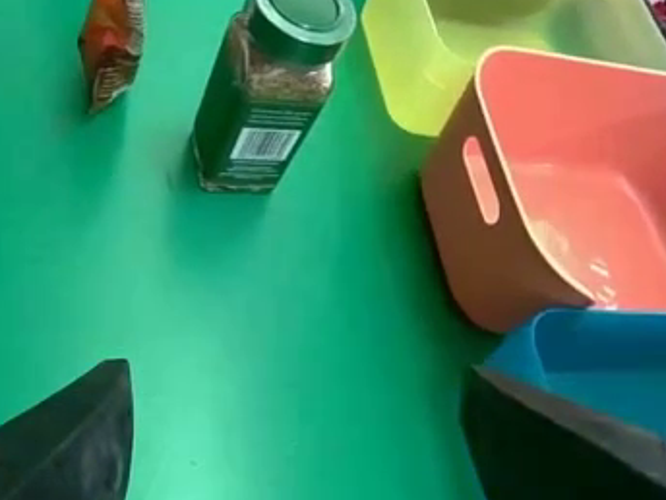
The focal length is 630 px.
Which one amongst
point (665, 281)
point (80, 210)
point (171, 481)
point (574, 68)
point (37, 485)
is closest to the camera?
point (37, 485)

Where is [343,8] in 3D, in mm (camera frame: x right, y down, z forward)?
(3, -98, 262)

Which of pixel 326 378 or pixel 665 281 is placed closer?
pixel 326 378

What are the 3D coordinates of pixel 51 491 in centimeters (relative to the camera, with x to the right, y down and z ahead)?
(-3.1, 2.7, 6.4)

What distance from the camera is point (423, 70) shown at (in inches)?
14.62

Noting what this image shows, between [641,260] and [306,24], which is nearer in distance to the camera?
[306,24]

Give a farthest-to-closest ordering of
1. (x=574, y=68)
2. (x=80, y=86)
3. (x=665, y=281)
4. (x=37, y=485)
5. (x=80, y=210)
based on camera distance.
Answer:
1. (x=665, y=281)
2. (x=574, y=68)
3. (x=80, y=86)
4. (x=80, y=210)
5. (x=37, y=485)

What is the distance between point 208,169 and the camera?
1.029 feet

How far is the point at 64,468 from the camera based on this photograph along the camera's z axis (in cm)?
6.8

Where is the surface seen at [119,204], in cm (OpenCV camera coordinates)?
(-10.5, -2.2, 29.7)

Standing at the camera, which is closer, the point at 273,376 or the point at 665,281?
the point at 273,376

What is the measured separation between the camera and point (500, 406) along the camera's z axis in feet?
0.311

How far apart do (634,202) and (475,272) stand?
0.190m

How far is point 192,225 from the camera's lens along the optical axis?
1.014 ft

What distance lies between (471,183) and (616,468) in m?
0.261

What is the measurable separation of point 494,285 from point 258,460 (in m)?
0.143

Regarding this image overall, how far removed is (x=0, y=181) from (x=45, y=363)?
0.305 feet

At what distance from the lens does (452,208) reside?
1.128ft

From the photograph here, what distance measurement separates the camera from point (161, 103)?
1.114ft

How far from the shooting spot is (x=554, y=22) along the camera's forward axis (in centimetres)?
50.4

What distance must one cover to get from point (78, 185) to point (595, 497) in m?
0.274

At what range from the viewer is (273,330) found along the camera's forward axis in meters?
0.300

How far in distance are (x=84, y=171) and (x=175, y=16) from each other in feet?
0.434
